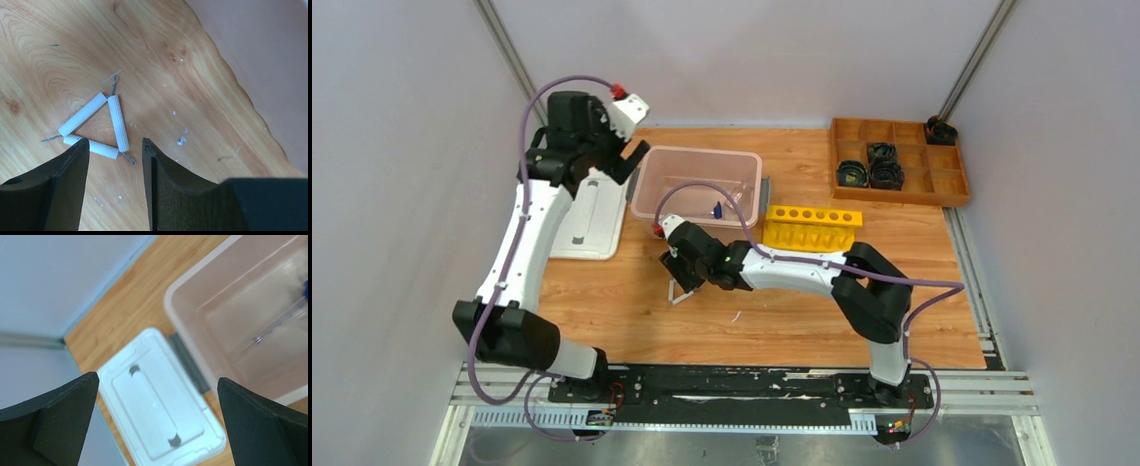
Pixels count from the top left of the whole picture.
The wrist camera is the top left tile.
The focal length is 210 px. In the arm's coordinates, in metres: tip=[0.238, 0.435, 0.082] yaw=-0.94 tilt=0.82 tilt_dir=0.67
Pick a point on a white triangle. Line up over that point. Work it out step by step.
White triangle: at (118, 124)
Going straight down, the gripper lands at: (120, 133)
Gap right in the image ~ -0.001 m
Gap up in the image ~ 0.008 m
Image right, in the arm's axes = (cos(yaw), sin(yaw)) = (cos(-0.94), sin(-0.94)) = (0.590, -0.808)
Image up, in the arm's axes = (-sin(yaw), cos(yaw)) = (0.808, 0.590)
Move = gap right * image right + gap up * image up = -0.001 * (0.590, -0.808) + 0.008 * (0.808, 0.590) = (0.006, 0.006) m
Goal = tip + move = (0.238, 0.435) + (0.006, 0.006) = (0.244, 0.441) m
Length of the move = sqrt(0.006**2 + 0.006**2) = 0.008 m
Lined up already (within 0.02 m)? 0.008 < 0.02, so yes
